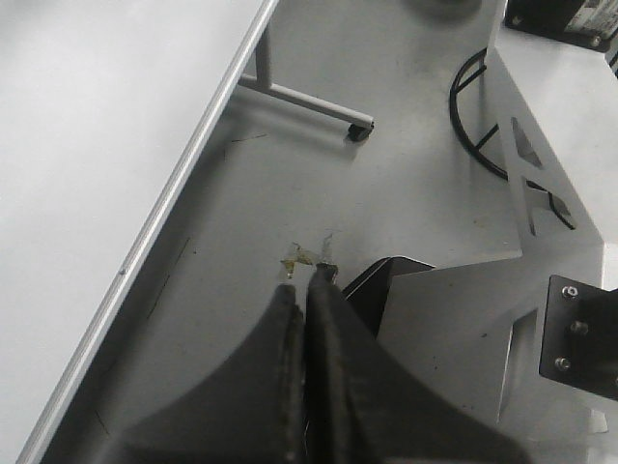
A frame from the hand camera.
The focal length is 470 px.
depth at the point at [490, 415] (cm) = 49.7
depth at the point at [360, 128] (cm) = 120.9
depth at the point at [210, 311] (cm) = 104.5
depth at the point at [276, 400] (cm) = 7.0
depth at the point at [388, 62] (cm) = 135.5
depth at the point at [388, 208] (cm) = 117.4
